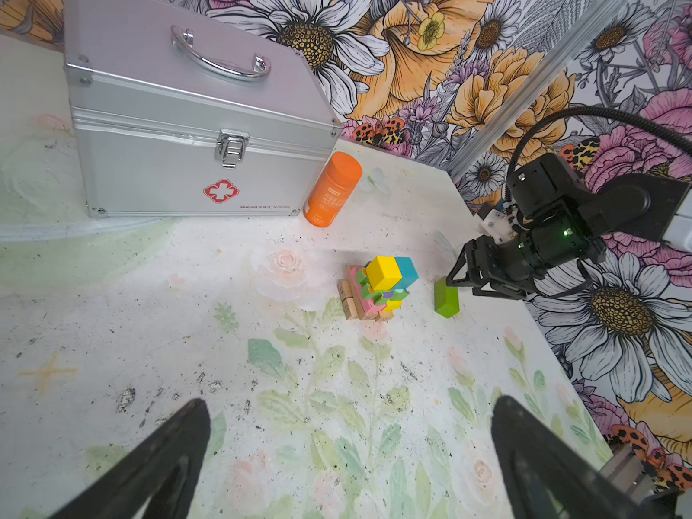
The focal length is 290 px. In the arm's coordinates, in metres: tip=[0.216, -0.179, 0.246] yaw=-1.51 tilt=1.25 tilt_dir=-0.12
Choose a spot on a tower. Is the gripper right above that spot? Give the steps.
Tower: pixel (379, 288)
Where the gripper would land: (214, 489)
Error right in the picture ≈ 0.132 m
Error up in the picture ≈ 0.190 m
Picture right, in the arm's axes = (cos(yaw), sin(yaw)) = (cos(-1.51), sin(-1.51)) = (0.061, -0.998)
Picture up, in the arm's axes = (-sin(yaw), cos(yaw)) = (0.998, 0.061)
Move = error right × picture right + error up × picture up = 0.132 × (0.061, -0.998) + 0.190 × (0.998, 0.061) = (0.198, -0.120) m
Target = tip + move = (0.216, -0.179) + (0.198, -0.120) = (0.414, -0.299) m
Length of the move = √(0.198² + (-0.120)²) = 0.232 m
Lined up (within 0.02 m)? 0.232 ≥ 0.02, so no
